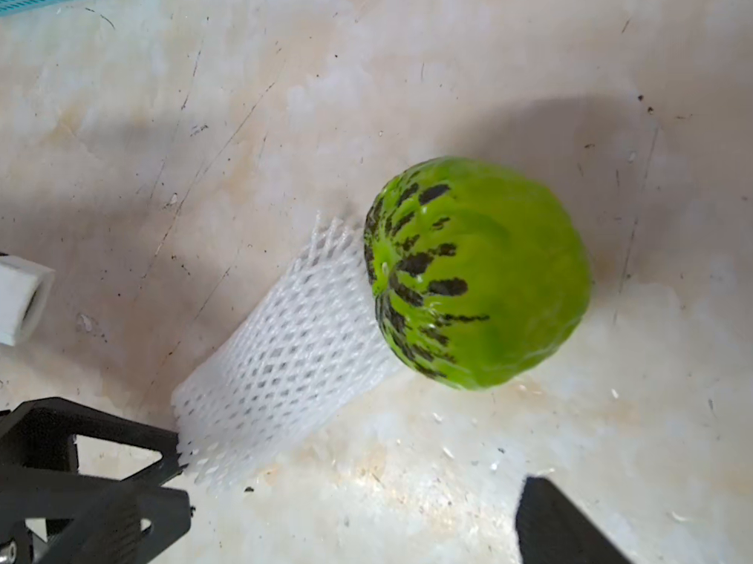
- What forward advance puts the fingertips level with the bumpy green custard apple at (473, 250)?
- It's 6.6 cm.
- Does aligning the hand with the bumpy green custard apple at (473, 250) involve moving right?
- yes
